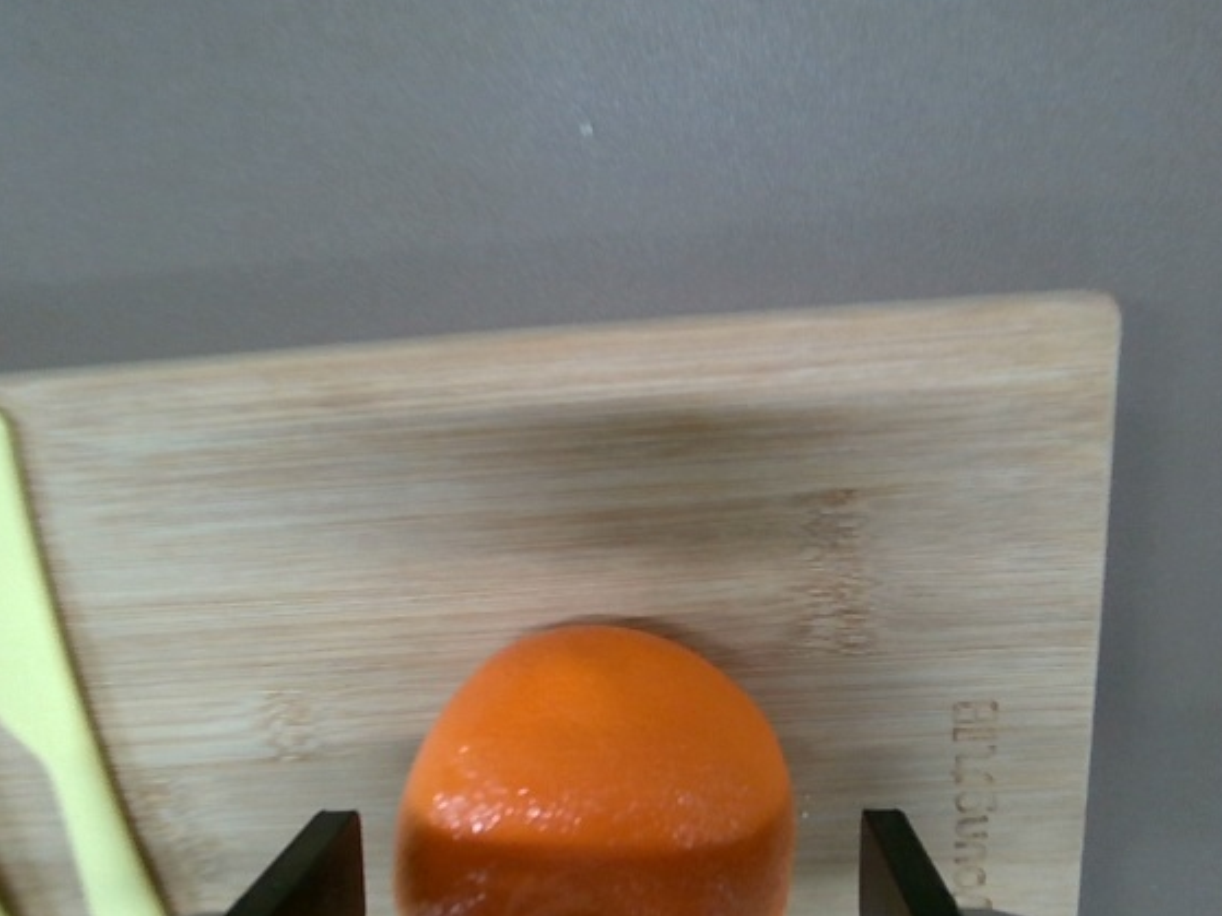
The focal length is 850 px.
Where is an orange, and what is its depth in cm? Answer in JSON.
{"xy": [595, 818], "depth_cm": 13.3}
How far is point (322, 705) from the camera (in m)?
0.19
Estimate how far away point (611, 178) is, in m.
0.17
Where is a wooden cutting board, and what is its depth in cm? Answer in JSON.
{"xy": [617, 545], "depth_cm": 17.4}
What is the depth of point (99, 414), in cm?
16.9
